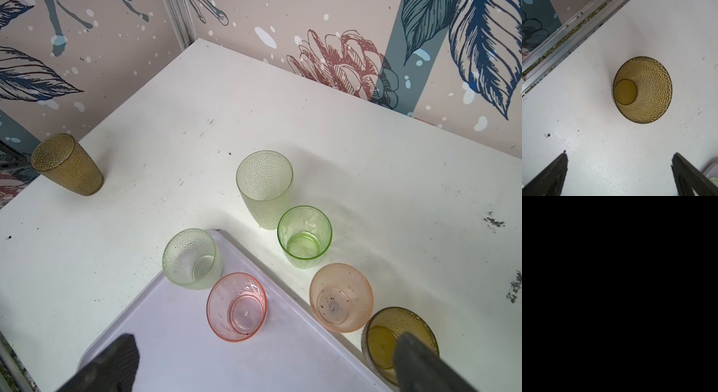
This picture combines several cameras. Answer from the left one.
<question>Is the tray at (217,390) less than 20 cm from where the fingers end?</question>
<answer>Nope.</answer>
